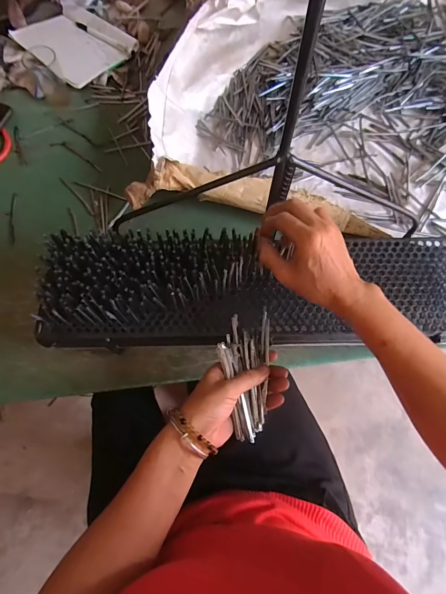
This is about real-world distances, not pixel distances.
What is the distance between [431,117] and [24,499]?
142.2cm

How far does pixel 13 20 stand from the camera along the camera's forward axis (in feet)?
2.149

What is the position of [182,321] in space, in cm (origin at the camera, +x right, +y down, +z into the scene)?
(-5.2, 3.2, 41.5)

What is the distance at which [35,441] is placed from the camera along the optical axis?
3.292ft

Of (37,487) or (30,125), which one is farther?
(37,487)

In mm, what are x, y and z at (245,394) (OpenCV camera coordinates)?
(26, 113, 370)

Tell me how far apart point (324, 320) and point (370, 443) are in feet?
2.644

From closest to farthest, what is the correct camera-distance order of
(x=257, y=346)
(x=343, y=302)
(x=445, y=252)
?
1. (x=343, y=302)
2. (x=257, y=346)
3. (x=445, y=252)

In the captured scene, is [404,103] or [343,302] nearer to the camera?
[343,302]

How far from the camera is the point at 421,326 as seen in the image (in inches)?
16.49

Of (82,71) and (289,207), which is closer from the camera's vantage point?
(289,207)

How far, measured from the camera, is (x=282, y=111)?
61.5 cm

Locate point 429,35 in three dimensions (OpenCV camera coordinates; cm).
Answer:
(43.0, -54.3, 66.4)

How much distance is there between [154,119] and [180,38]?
0.181 meters

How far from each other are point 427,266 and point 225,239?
285 mm

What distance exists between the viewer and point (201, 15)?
0.614 metres

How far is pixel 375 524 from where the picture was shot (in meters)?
0.952

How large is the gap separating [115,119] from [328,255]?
53.9cm

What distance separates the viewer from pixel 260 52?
67.4cm

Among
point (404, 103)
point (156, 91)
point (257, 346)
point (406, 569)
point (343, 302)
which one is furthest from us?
point (406, 569)

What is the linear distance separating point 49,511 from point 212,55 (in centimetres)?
125.0

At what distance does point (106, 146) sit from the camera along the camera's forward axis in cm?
60.1

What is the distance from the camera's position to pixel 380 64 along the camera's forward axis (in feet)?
2.120
